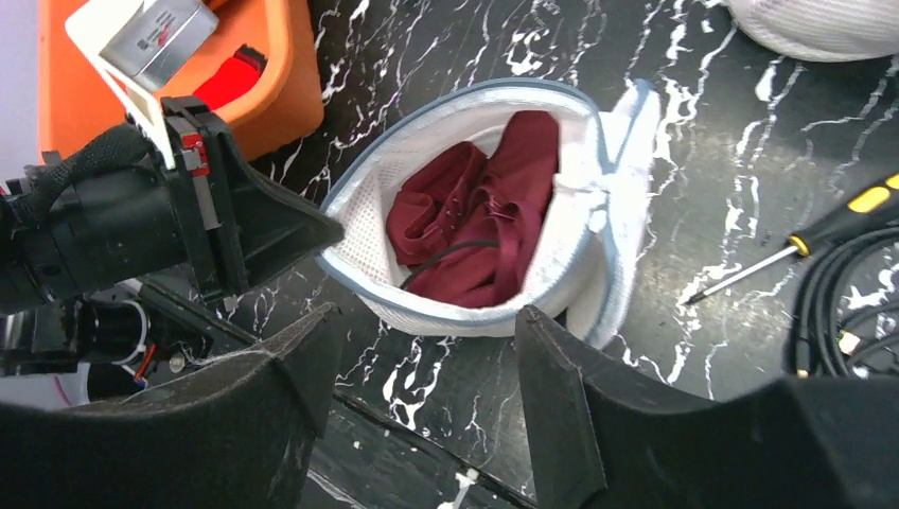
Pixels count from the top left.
**The gripper stays where it is. In which sideways direction in the picture should the bag @ column 579, row 278 be moved to line up with it?**
Left.

**how far and which way, in camera directions (left/right, up/down, forward/back), is the screwdriver @ column 869, row 211 from the bag @ column 579, row 278?**
Right: 18.3 centimeters, then up: 3.9 centimeters, then forward: 2.6 centimeters.

